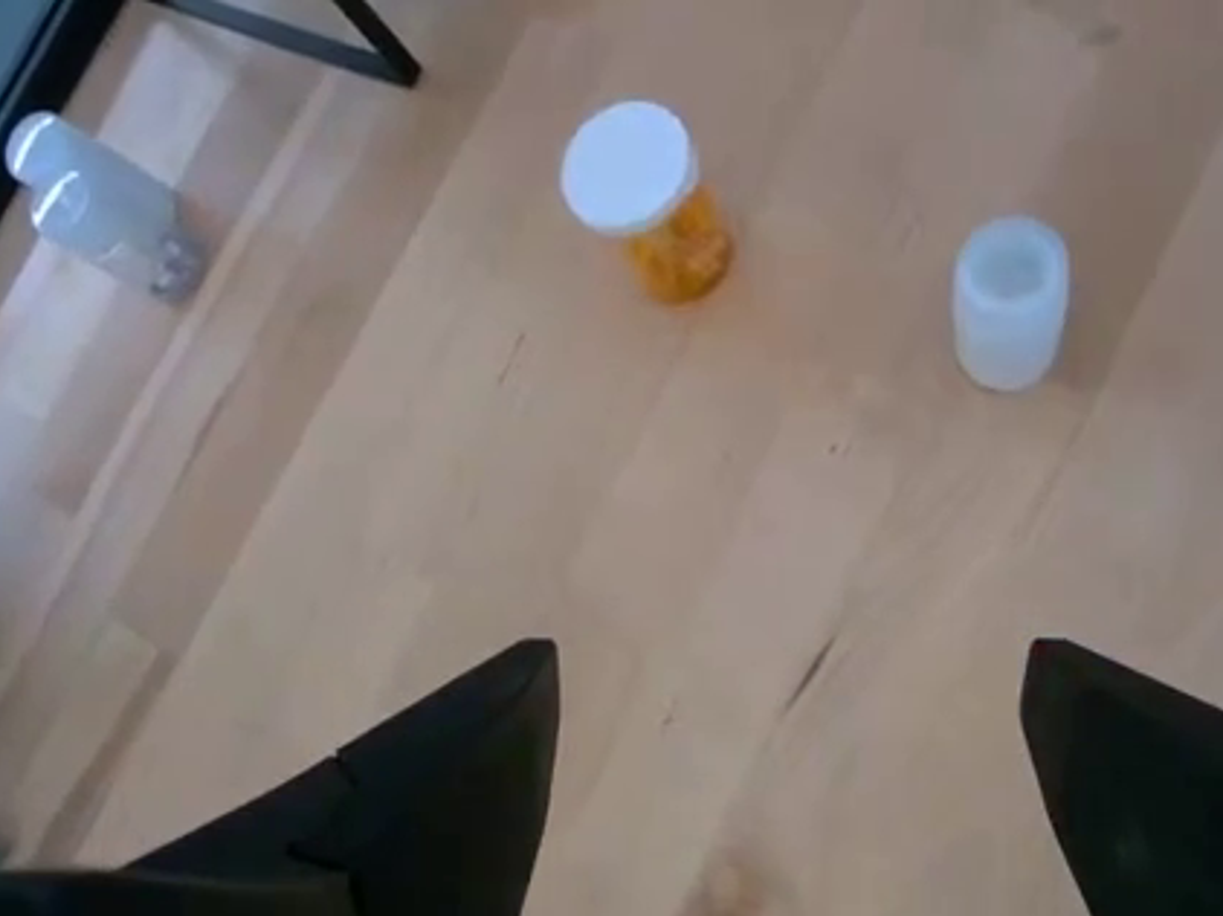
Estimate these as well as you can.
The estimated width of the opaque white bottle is 3.2 cm.
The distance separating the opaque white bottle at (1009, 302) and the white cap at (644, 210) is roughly 11.7 cm.
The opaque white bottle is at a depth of 26.5 cm.
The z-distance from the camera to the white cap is 30.0 cm.
